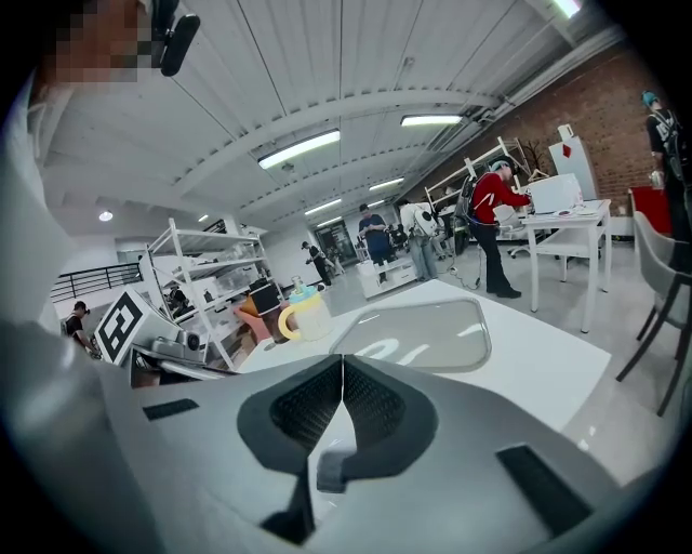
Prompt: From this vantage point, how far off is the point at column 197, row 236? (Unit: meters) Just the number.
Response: 1.54

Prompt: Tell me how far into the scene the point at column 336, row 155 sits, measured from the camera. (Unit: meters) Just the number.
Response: 2.87

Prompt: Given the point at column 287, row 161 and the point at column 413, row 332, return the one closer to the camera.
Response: point at column 413, row 332

